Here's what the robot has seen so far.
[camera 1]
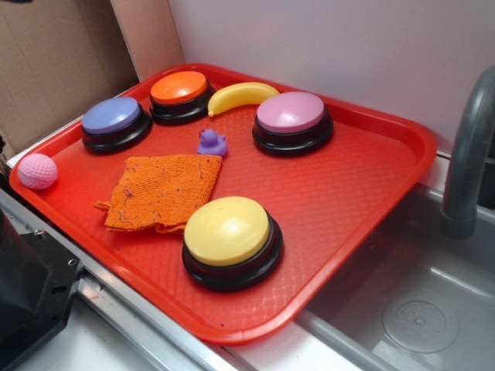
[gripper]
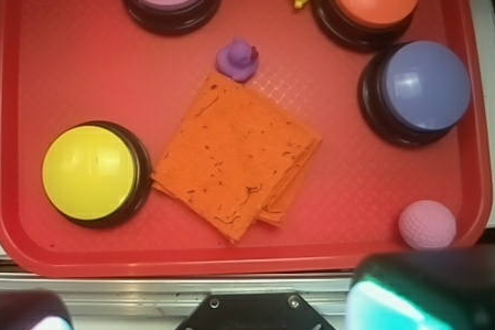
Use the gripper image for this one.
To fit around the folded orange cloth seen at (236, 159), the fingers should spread 10.4 centimeters.
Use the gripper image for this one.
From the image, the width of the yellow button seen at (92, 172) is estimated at 7.9 centimeters.
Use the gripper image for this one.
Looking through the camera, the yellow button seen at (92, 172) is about 26.3 centimeters away.
